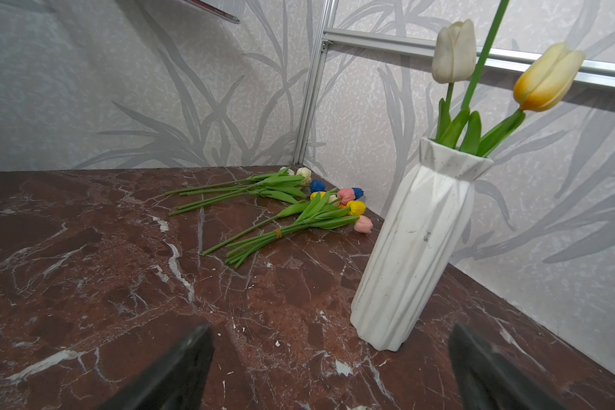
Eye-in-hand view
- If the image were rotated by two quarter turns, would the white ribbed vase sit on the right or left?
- left
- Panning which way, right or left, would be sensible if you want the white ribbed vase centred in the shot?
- right
